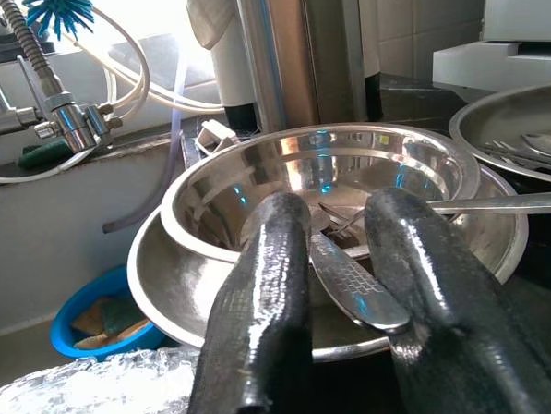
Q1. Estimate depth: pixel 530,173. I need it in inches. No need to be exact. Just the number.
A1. 7

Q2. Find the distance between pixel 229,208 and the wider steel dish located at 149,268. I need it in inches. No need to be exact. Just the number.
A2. 2

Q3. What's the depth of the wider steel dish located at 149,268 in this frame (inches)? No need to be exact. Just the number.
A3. 7

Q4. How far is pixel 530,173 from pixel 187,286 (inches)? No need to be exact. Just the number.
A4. 7

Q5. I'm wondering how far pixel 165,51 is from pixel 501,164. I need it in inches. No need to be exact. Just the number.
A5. 18

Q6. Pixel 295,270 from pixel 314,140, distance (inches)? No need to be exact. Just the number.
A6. 6

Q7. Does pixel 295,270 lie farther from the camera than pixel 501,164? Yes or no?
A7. No.

